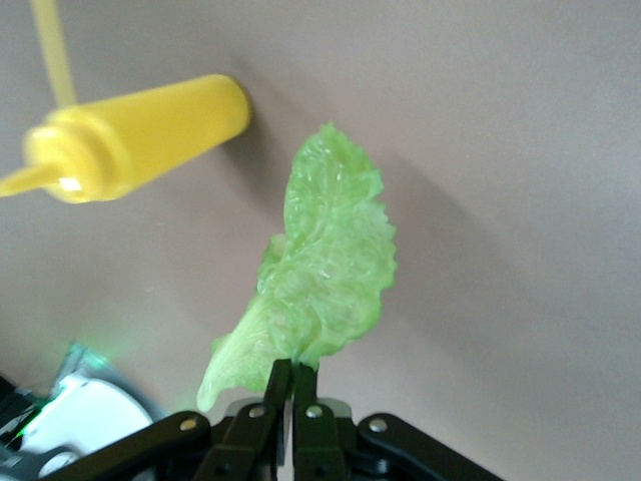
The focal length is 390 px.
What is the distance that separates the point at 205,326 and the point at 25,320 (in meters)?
0.32

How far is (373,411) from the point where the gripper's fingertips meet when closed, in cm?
25.8

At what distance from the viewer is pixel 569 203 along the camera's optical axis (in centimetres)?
24.2

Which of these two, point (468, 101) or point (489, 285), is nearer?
point (468, 101)

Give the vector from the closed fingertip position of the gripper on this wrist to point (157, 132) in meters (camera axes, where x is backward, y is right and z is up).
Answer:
(-0.048, -0.080, 0.120)

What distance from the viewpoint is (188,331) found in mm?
427

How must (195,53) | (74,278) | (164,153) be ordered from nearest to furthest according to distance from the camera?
(164,153) < (195,53) < (74,278)

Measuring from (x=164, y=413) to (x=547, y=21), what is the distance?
59.0 cm

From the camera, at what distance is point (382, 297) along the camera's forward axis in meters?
0.32

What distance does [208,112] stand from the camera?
0.25 m

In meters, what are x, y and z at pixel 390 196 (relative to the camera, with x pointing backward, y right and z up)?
(-0.278, 0.048, 0.032)

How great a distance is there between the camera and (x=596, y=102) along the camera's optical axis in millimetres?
214

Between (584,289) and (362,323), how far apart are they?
0.20m

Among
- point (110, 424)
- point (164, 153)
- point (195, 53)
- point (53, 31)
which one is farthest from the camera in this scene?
point (110, 424)

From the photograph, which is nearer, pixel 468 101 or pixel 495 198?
pixel 468 101

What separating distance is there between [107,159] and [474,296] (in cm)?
25.5

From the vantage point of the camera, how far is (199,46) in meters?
0.27

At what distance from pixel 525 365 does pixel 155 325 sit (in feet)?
1.24

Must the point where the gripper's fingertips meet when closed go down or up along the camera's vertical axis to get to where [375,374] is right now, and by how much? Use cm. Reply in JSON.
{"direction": "down", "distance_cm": 6.4}

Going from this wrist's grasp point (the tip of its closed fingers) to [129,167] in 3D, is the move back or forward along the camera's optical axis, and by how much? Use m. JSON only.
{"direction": "forward", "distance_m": 0.032}

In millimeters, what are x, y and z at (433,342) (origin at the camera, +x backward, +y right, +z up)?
(-325, 93, -84)

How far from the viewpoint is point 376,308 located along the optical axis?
0.473 feet

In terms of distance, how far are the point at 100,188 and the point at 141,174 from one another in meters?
0.03

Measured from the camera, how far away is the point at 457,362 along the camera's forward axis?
0.33m

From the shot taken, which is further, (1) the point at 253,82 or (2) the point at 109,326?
(2) the point at 109,326

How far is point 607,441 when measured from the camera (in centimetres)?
31.4

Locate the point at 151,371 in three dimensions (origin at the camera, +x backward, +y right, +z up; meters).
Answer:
(-0.491, -0.219, -0.165)
